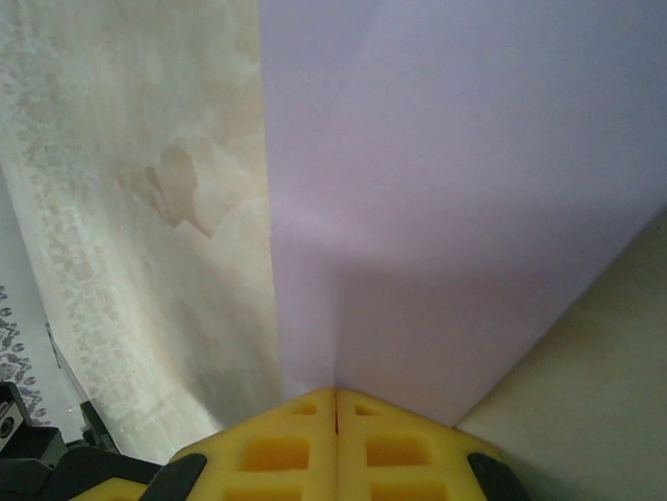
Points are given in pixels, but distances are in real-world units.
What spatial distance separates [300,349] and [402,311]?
0.120 feet

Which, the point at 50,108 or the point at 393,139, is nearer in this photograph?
the point at 393,139

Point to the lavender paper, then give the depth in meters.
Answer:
(459, 198), 0.059 meters

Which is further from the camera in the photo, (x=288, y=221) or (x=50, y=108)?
(x=50, y=108)

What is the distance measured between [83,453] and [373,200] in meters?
0.105

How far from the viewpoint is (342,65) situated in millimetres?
67

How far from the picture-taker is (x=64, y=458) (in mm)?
107

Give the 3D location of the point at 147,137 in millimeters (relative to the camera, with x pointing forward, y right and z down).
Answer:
(135, -62, -39)

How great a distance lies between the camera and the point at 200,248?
0.419 ft

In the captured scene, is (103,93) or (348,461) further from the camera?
(103,93)

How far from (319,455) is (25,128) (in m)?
0.357

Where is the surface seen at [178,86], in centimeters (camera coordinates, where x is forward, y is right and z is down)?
(11.0, -4.2, -4.6)

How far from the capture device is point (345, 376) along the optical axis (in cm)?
9.0

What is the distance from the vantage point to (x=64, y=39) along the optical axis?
0.174 m

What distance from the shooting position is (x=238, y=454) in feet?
0.212

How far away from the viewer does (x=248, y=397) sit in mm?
132

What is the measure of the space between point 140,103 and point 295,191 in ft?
0.268

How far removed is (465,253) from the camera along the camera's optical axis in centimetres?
6.1
